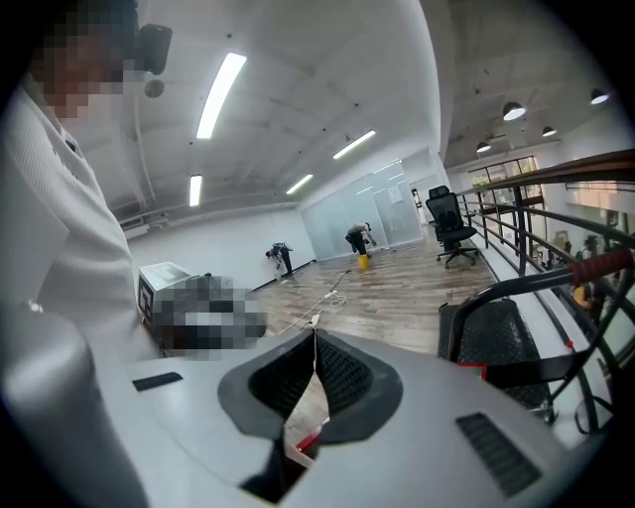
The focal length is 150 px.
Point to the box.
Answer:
[313,434]

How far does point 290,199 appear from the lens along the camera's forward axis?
5708 millimetres

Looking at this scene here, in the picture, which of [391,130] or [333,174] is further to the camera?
[333,174]

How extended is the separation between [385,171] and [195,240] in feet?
19.837

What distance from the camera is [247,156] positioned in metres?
3.371

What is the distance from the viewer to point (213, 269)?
4036 mm

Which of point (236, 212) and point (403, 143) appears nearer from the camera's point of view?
point (403, 143)

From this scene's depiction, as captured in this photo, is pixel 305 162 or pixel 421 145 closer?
pixel 421 145

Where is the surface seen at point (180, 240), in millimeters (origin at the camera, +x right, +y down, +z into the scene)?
(-4034, -466, 3490)

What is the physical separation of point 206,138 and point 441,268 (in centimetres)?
487.6

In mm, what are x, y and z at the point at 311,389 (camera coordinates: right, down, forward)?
(-48, 999, 908)

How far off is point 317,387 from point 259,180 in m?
5.772

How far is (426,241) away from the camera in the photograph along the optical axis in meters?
3.508

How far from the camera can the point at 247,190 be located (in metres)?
4.709

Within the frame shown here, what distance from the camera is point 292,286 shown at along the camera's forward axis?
13.046 feet

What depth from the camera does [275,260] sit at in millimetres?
5439

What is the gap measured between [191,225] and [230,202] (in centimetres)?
140.3

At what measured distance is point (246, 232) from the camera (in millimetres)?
4885
